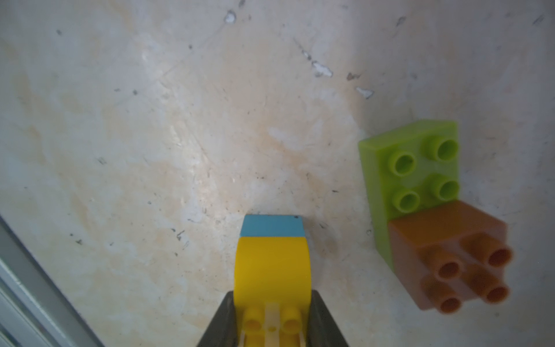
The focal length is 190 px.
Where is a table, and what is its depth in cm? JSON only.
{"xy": [151, 135], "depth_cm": 9.6}
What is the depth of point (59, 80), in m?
0.088
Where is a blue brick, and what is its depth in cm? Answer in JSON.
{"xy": [272, 226], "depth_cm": 9.7}
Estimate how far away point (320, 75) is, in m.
0.086
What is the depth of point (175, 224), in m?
0.112
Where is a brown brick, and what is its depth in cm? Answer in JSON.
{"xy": [444, 237], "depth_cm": 7.1}
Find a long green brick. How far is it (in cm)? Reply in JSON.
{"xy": [408, 162], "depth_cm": 7.9}
